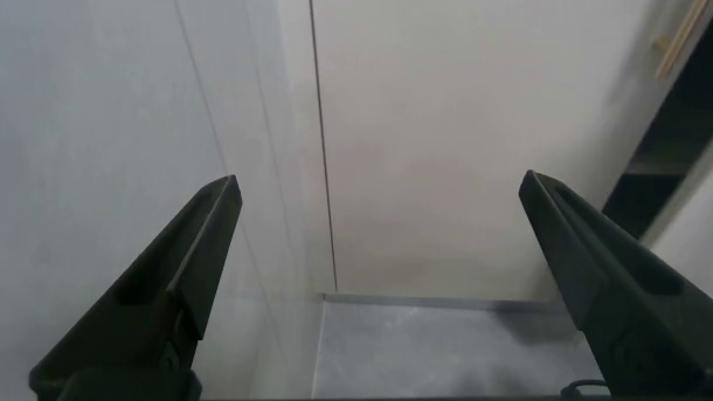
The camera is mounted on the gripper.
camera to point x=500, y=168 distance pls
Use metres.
0.599 m

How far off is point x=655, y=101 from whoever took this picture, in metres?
0.517 m

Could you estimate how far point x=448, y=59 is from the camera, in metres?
0.488 m

